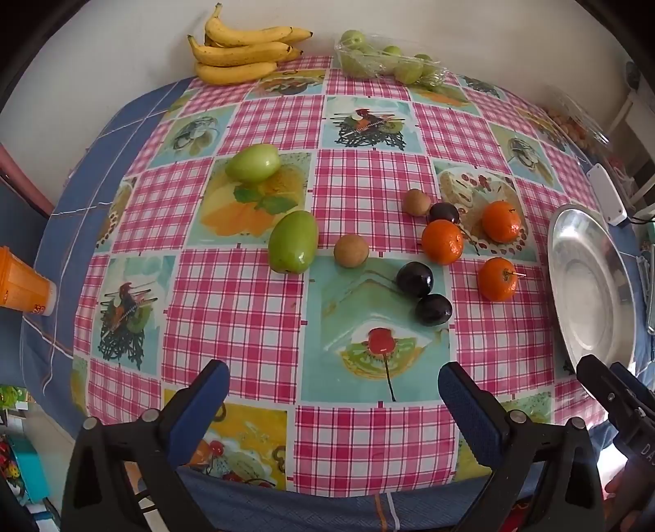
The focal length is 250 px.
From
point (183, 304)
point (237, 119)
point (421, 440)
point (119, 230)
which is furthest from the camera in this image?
point (237, 119)

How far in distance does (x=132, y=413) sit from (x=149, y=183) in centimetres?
26.8

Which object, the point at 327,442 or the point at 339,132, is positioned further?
the point at 339,132

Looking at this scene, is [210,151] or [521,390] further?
[210,151]

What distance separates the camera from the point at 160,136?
27.0cm

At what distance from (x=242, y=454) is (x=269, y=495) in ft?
0.127

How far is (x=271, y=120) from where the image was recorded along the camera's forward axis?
0.261 metres

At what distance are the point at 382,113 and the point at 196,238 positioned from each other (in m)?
0.267

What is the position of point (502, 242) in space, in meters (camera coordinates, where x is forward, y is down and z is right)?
(0.196, -0.043, 0.161)

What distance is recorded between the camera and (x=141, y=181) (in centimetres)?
24.0

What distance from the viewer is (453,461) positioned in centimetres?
14.4

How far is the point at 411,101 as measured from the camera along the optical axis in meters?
0.271

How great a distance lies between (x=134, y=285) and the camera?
19.7cm

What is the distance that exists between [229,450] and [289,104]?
39.1 cm

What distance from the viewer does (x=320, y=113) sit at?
26.1 centimetres

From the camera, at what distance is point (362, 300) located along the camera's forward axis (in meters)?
0.190

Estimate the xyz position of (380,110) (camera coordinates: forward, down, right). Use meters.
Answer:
(0.263, -0.231, 0.064)

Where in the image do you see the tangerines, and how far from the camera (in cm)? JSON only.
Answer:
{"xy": [442, 242], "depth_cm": 17.4}
